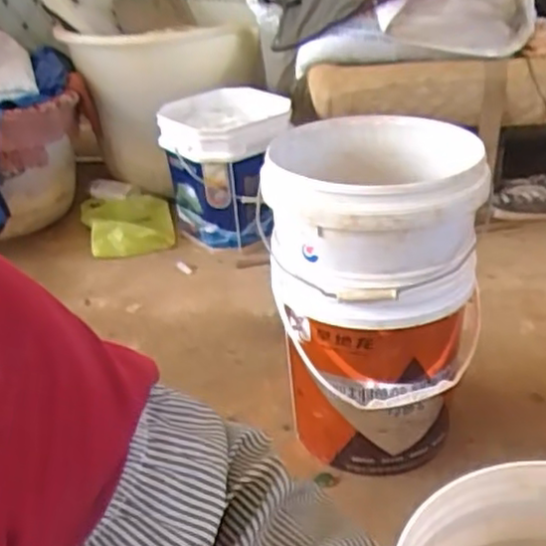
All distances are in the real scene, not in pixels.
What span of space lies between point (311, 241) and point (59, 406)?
2.263 ft

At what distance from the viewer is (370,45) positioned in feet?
5.23

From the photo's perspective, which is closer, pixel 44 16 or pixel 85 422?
pixel 85 422

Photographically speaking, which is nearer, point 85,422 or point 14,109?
point 85,422

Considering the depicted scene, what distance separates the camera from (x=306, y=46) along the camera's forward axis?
5.489ft

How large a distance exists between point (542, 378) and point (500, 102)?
24.58 inches

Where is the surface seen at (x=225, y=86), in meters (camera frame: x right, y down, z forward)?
(-0.123, -0.483, 1.801)

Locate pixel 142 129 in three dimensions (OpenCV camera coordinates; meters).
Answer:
(-0.339, -0.373, 1.815)

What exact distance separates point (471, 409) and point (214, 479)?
0.97 meters

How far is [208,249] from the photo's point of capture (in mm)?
1765

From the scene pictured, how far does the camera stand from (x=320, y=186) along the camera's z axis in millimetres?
890

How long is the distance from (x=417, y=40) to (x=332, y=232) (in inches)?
33.88

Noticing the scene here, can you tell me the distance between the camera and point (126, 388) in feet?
1.01

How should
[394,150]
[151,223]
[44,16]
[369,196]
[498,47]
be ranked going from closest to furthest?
[369,196], [394,150], [498,47], [151,223], [44,16]

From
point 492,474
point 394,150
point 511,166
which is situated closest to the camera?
point 492,474

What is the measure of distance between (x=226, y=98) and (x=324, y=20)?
330 mm

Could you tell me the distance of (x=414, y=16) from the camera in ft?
5.03

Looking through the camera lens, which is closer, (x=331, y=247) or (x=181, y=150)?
(x=331, y=247)

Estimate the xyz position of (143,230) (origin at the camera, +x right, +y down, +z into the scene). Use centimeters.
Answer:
(-32.8, -10.8, 177.4)

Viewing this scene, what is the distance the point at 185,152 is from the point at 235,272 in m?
0.30

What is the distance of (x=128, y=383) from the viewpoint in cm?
31.2

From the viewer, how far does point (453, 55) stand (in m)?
1.60

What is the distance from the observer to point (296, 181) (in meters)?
0.91
